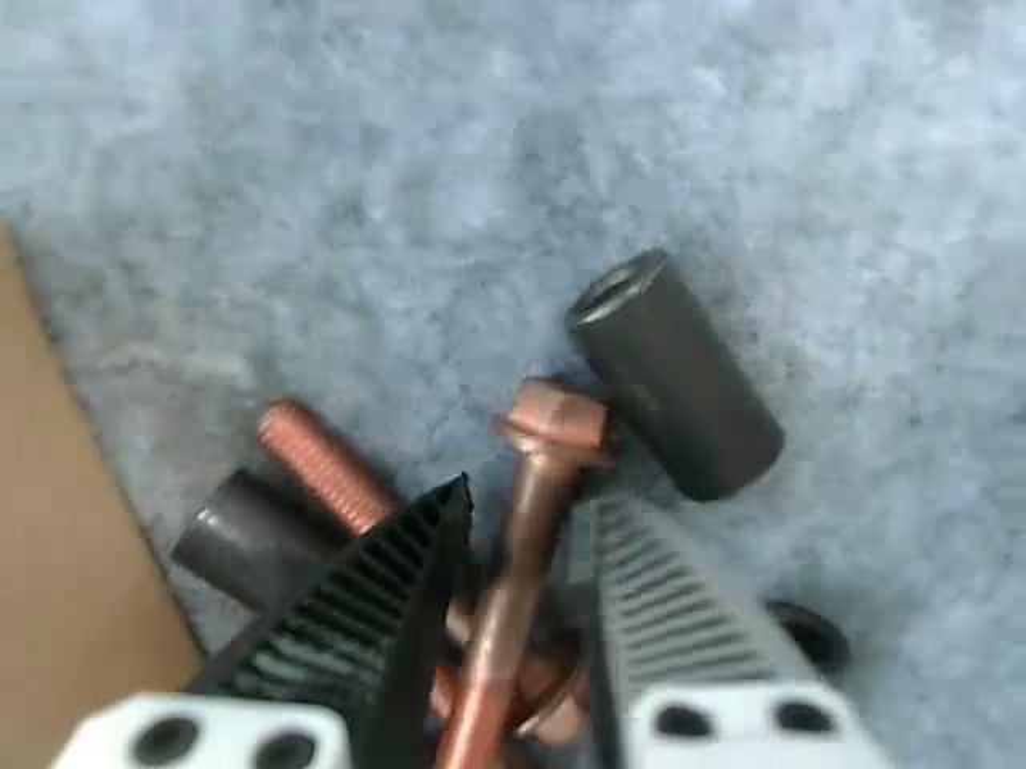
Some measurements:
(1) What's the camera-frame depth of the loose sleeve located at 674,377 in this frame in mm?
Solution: 98
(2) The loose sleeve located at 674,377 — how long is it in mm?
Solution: 36
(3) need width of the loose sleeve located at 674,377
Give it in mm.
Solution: 17
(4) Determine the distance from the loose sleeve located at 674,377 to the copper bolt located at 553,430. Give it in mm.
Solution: 18
